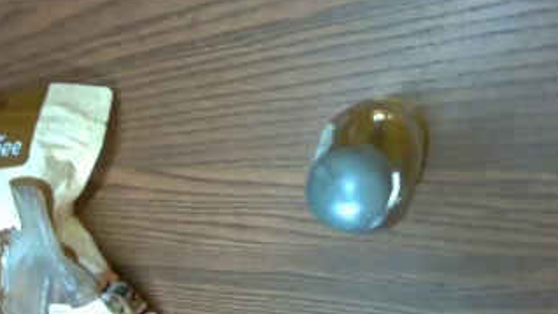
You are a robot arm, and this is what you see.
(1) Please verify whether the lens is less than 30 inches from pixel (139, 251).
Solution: yes
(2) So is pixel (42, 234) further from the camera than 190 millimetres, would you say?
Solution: yes
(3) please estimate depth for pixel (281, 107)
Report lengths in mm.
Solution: Around 377 millimetres.
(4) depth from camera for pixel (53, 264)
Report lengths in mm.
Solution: Roughly 384 millimetres.
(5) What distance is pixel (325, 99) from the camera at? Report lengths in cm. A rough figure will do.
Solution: That's 37 centimetres.
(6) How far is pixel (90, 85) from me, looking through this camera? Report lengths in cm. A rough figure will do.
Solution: Around 42 centimetres.
